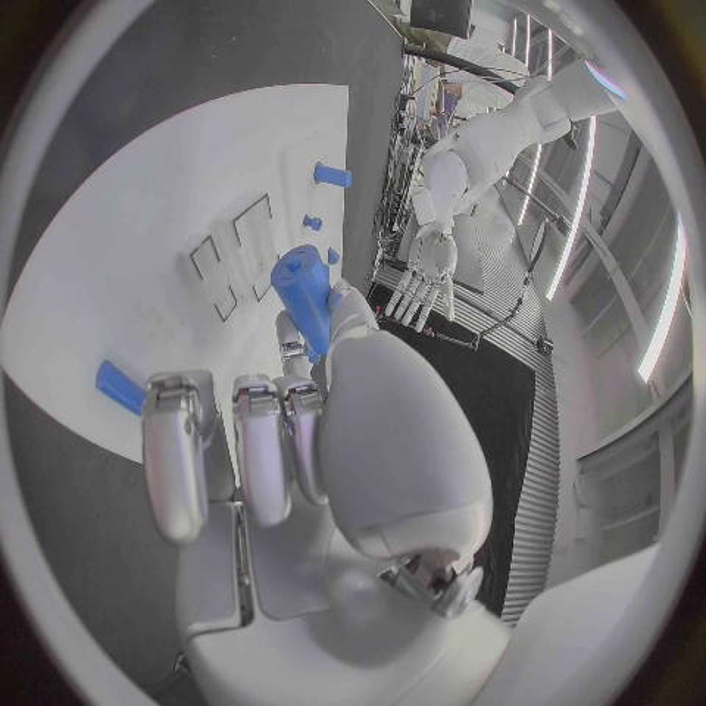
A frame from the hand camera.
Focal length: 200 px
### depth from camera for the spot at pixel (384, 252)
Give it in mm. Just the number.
920

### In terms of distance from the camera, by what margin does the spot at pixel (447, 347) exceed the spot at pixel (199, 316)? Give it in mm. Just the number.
1024

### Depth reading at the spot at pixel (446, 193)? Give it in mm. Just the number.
262

